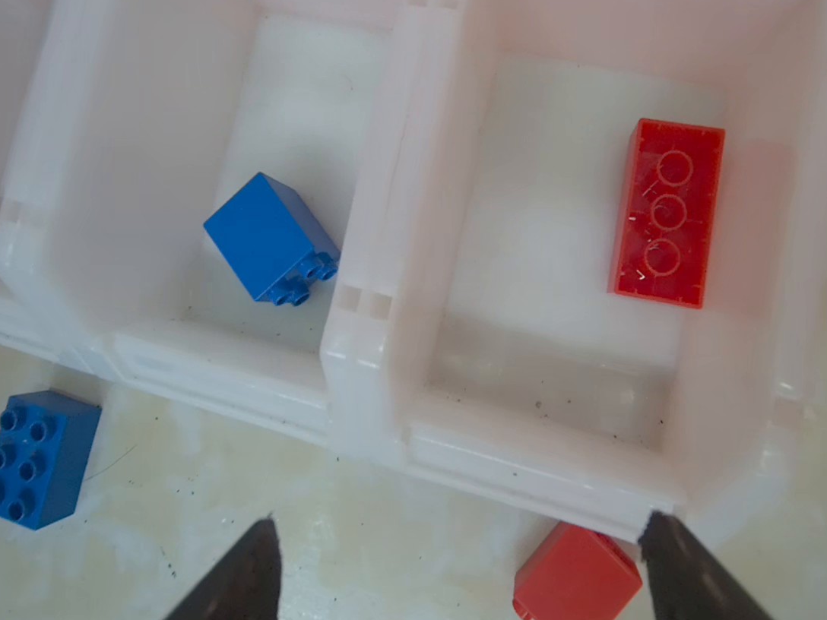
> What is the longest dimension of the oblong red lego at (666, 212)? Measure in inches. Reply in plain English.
Maybe 2.5 inches.
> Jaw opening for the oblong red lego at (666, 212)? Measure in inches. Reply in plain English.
Around 1.3 inches, I'd say.
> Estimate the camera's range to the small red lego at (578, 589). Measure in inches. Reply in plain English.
About 7.6 inches.
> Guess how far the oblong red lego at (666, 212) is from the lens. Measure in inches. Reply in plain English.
Approximately 7.6 inches.
